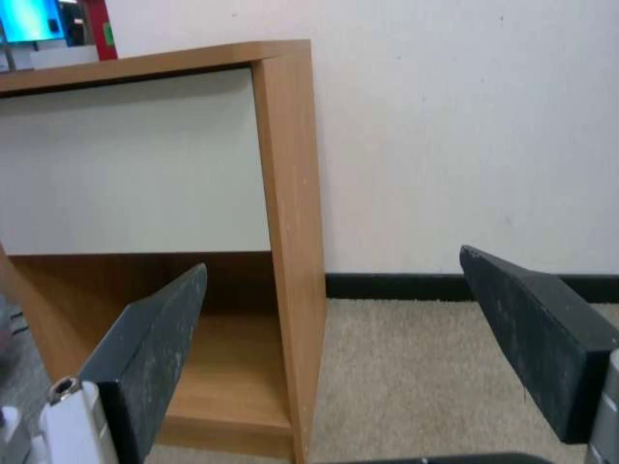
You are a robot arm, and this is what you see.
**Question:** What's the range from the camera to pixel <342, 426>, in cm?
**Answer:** 54.5 cm

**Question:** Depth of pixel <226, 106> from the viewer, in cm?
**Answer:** 31.8 cm

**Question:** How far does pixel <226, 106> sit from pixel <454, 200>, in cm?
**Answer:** 55.1 cm

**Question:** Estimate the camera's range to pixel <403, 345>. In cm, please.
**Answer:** 67.3 cm

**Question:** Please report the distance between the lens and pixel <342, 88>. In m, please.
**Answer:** 0.642 m

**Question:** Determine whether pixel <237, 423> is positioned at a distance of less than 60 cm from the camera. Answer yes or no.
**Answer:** Yes

